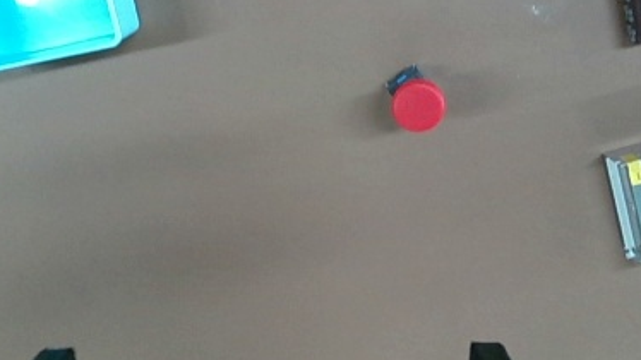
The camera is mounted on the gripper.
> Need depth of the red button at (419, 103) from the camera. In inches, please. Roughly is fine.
19 in
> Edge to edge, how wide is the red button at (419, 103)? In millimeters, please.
37 mm
